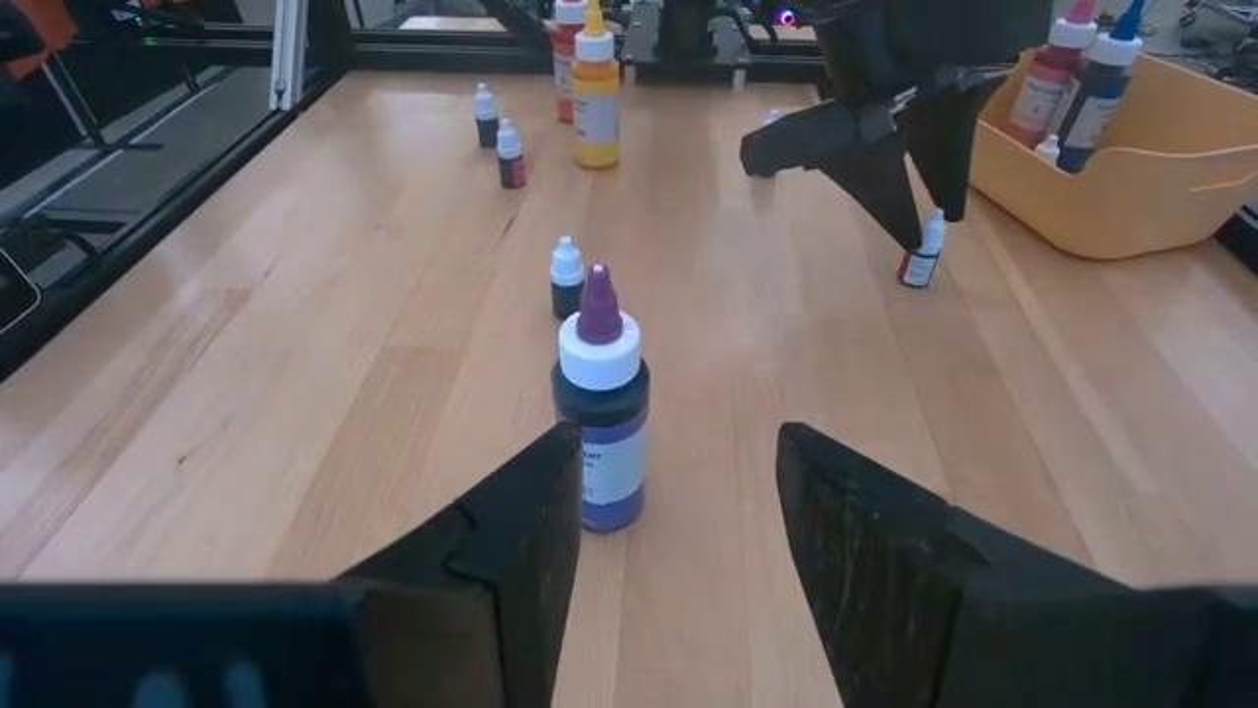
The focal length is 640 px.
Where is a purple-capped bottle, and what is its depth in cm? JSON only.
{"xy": [600, 374], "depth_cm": 20.6}
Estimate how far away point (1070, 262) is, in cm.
39.3
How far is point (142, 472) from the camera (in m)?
0.278
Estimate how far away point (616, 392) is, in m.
0.211
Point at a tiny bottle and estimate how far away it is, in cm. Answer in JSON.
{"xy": [918, 262], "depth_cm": 36.5}
